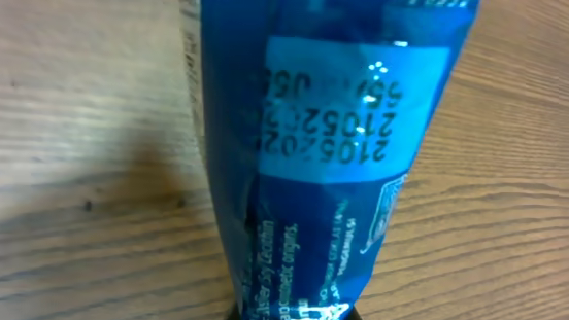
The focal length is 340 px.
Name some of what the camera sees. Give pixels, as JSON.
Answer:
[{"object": "blue packet", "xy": [314, 147]}]

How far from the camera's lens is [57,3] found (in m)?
0.157

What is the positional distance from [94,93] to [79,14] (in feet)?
0.129

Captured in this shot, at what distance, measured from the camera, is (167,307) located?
0.526 ft

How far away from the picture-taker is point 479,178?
0.886ft

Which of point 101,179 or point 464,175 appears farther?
point 464,175

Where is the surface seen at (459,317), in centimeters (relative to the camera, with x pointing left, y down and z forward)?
(-12.7, 11.5, 24.0)

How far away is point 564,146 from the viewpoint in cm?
33.3

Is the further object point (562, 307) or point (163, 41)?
point (562, 307)

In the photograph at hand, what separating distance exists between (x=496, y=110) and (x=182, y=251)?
0.285 meters

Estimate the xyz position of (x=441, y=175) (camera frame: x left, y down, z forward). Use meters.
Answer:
(-0.120, 0.012, 0.251)

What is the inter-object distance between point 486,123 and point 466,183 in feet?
0.204

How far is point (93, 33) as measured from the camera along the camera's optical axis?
16.2 centimetres

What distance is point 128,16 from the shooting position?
17.0 cm

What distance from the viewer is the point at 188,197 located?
17.1cm

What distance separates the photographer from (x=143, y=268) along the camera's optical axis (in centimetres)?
15.8

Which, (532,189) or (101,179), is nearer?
(101,179)

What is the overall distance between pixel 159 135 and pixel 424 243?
0.619ft
